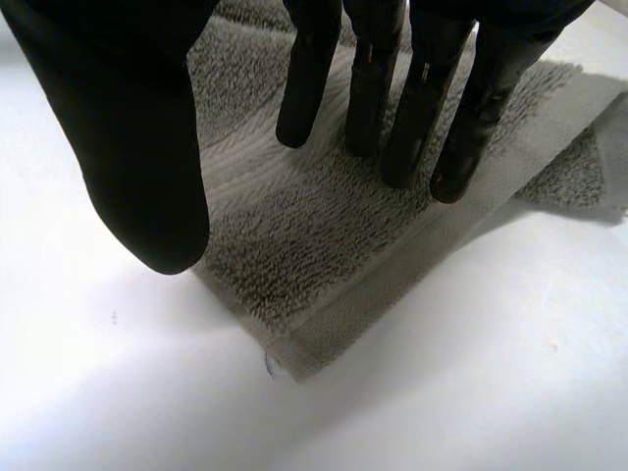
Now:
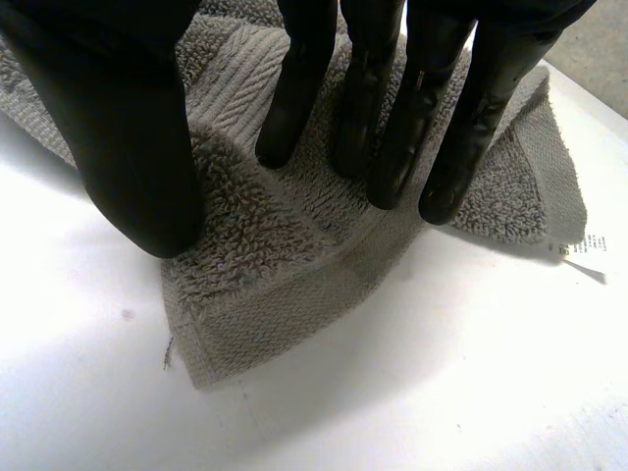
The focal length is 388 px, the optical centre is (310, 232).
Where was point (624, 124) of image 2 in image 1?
out of view
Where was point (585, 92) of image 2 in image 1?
out of view
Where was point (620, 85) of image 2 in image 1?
out of view
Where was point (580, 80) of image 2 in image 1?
out of view
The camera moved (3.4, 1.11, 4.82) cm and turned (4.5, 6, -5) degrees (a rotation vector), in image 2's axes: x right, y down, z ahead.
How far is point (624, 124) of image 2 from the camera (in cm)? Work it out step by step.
In image 1: out of view, so can't triangulate
Depth by eye ≈ 56.4 cm
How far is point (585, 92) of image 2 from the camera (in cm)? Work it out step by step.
In image 1: out of view, so can't triangulate
Depth by eye ≈ 61.6 cm
